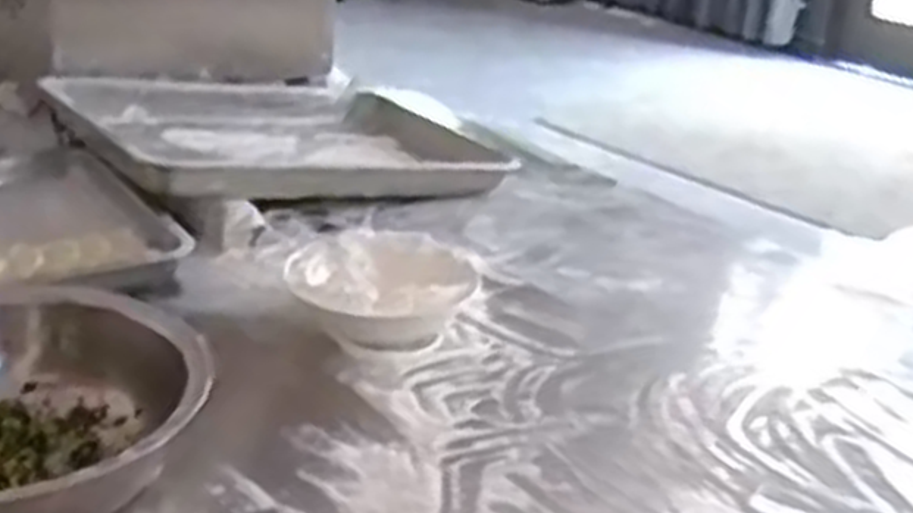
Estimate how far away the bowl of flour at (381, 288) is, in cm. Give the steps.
Edges: (282, 272), (477, 286)
Real span ~ 17.9 cm
Apparent span = sqrt((477 - 282)**2 + (286 - 272)**2) = 196 px
Focal length ~ 1180 px
Depth = focal length * real span / apparent span = 1180 * 17.9 / 196 = 107.8 cm
